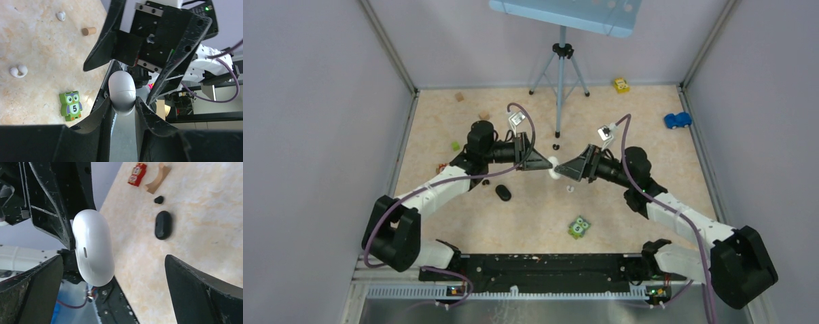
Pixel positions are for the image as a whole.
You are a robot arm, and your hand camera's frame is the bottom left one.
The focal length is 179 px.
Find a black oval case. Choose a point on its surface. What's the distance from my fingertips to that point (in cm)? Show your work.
Where the fingertips would meet: at (114, 258), depth ≈ 14.9 cm
Black oval case: at (163, 224), depth ≈ 37.9 cm
Forward = object depth - fingertip depth = 37.9 - 14.9 = 23.0 cm
Right of the fingertips ≈ 9.9 cm
Down from the fingertips ≈ -3.9 cm
Straight-line distance = sqrt(forward^2 + right^2 + down^2) = sqrt(23.0^2 + 9.9^2 + (-3.9)^2) = 25.3 cm
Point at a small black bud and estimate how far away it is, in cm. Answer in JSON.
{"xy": [159, 199], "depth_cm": 43.3}
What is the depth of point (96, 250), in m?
0.14
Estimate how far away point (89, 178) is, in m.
0.19
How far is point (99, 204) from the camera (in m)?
0.81
